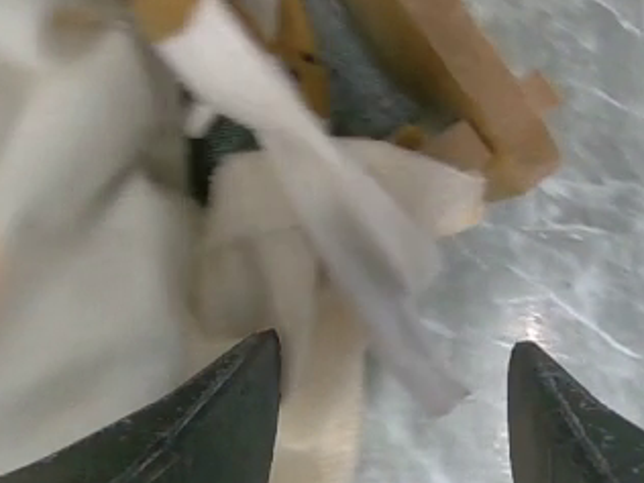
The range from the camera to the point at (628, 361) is 251 millimeters.
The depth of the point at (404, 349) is 156 millimeters.
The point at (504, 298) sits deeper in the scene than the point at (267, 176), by 105 millimeters.
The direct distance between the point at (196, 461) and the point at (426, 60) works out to 88 millimeters.
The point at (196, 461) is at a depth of 97 millimeters.
